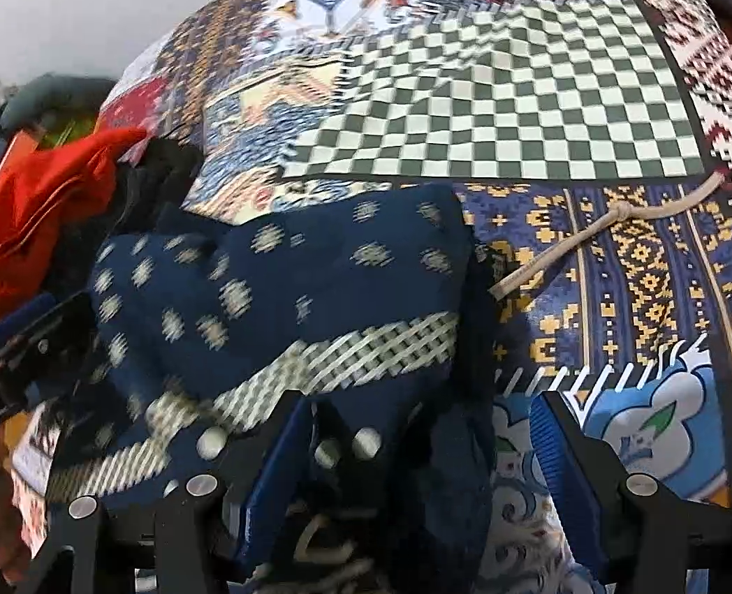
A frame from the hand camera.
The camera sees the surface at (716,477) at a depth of 93 millimetres.
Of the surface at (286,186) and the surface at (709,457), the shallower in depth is the surface at (709,457).
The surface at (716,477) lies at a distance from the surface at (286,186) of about 263 millimetres.
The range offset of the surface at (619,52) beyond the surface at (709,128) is 43 millimetres.
